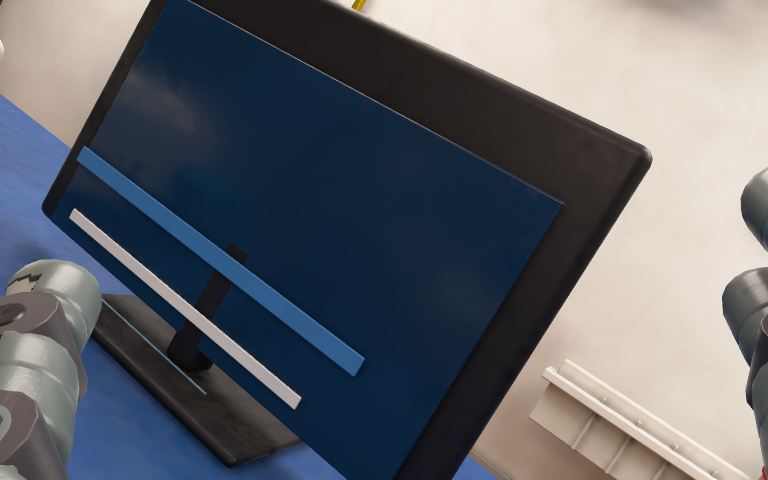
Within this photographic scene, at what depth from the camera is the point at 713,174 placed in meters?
3.098

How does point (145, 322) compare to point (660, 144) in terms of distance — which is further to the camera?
point (660, 144)

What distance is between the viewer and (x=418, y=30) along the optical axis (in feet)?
12.577

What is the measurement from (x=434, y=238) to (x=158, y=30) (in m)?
0.625

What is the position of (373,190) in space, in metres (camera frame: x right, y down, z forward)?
(-0.015, -0.069, 0.849)

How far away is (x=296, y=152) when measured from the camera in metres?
0.905

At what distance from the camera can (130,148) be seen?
3.385ft

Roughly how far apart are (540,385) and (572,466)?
0.436m

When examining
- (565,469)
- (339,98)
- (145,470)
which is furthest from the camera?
(565,469)

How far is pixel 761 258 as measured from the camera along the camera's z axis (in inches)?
116.98

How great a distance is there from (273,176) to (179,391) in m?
0.342

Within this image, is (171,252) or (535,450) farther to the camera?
(535,450)

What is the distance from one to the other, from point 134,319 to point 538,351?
2670 millimetres

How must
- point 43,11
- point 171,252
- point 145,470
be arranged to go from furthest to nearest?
point 43,11 → point 171,252 → point 145,470

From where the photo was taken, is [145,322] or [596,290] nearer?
[145,322]

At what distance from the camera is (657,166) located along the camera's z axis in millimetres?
3203

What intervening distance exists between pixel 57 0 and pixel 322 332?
2818 millimetres

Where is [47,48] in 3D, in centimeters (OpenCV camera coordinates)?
(-161.6, -92.0, 291.1)

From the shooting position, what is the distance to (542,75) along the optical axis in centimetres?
349.7

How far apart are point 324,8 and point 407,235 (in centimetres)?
38.6

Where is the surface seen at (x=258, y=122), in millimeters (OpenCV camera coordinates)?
(-194, -182, 938)

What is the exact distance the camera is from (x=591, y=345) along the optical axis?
3.215m

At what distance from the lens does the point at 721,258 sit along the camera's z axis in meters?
3.036
